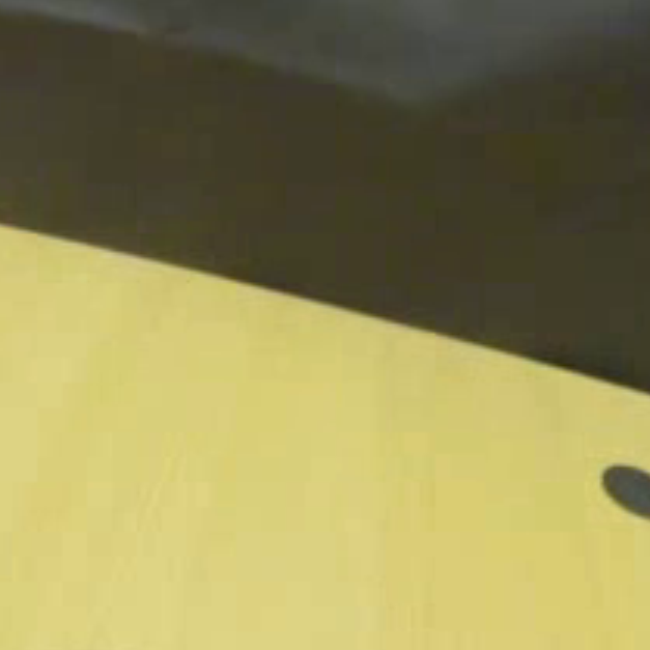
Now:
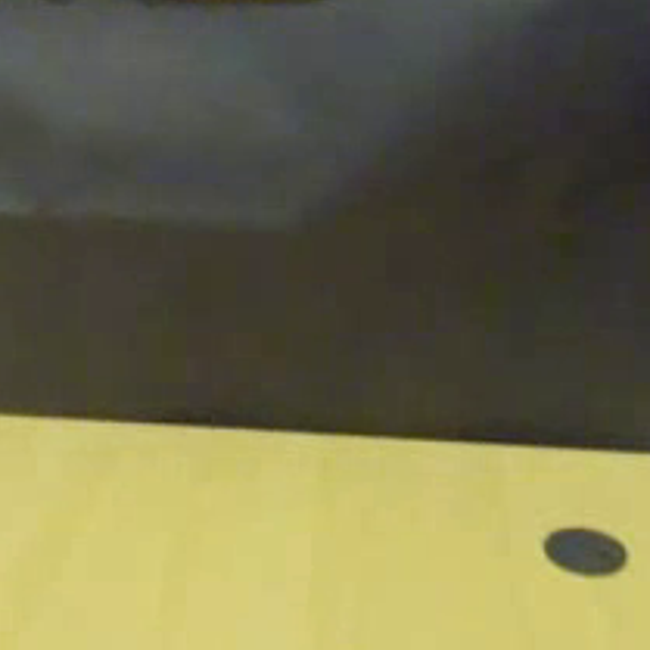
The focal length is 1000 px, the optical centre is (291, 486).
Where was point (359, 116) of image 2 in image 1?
[518, 15]
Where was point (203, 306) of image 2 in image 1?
[299, 169]
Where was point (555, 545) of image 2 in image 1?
[610, 481]
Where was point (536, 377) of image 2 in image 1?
[612, 311]
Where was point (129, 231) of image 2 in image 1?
[242, 77]
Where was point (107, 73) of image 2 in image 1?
out of view
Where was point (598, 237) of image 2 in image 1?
out of view
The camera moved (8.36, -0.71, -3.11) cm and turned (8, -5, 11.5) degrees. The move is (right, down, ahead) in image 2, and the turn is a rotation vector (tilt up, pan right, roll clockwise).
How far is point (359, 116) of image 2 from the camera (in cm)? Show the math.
In image 1: (518, 15)
Lens distortion: too large to triangulate
Depth ≈ 59.8 cm
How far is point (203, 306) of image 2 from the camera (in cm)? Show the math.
In image 1: (299, 169)
Lens distortion: too large to triangulate
Depth ≈ 68.2 cm
